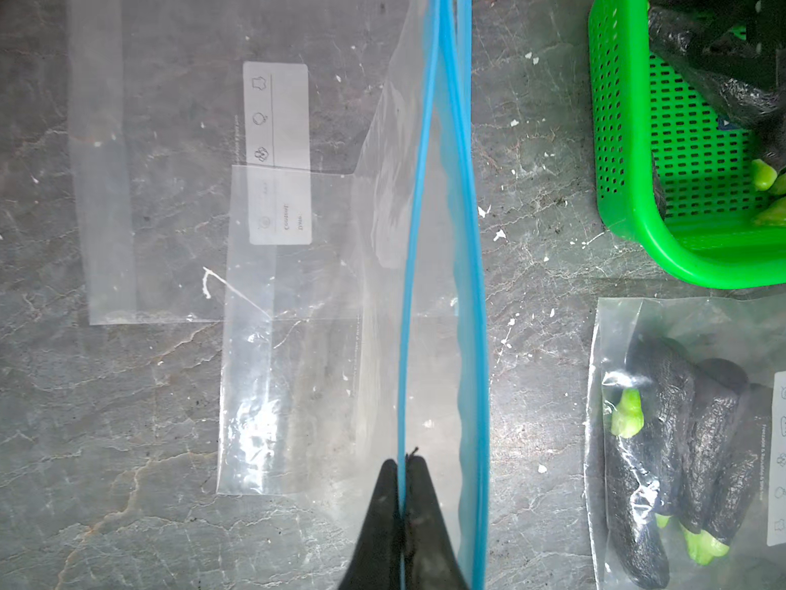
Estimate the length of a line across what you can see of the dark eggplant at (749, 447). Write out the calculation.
True size ~ 13.6 cm
Edge pixels: (719, 541), (769, 388)
Size in the image = sqrt((769 - 719)**2 + (541 - 388)**2) = 161 px
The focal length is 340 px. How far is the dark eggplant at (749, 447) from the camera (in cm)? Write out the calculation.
Distance = focal length * true size / size in the image = 340 * 13.6 / 161 = 28.7 cm
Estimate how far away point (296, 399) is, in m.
0.298
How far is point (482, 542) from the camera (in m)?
0.087
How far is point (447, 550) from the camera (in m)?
0.064
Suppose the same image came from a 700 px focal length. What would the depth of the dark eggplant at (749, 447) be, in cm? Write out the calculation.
Distance = focal length * true size / size in the image = 700 * 13.6 / 161 = 59.1 cm
